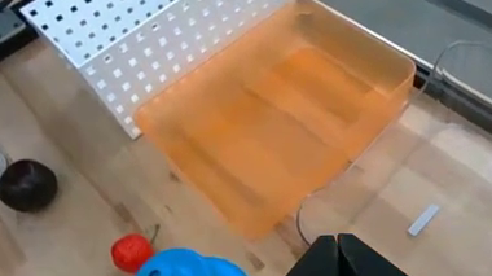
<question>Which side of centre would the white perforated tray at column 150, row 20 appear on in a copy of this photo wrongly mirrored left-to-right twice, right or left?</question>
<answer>left</answer>
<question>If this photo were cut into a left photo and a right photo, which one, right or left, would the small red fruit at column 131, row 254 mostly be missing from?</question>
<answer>right</answer>
